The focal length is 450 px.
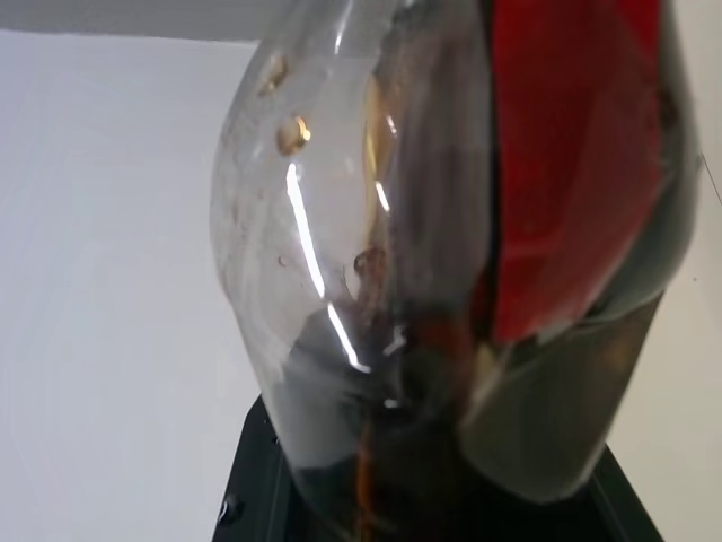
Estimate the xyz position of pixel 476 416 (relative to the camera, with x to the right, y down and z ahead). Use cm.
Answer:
(2.0, 2.4, 7.5)

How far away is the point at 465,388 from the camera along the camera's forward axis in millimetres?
86

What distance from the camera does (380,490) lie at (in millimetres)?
60

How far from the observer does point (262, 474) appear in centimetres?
6.2

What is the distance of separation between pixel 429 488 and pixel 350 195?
5.25 inches

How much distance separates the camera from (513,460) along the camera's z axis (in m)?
0.067

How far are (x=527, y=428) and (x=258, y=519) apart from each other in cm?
5.0

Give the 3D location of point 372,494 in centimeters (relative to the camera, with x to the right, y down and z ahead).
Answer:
(0.2, 3.0, 6.0)

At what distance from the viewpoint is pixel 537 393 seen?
0.121 meters

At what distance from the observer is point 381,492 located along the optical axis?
0.196 feet

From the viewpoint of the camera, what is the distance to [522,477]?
2.48 inches

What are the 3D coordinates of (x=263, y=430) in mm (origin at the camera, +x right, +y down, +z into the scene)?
(-14, 24, 68)

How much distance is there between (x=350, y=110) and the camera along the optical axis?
0.182 metres

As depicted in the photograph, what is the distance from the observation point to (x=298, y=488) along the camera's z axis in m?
0.063
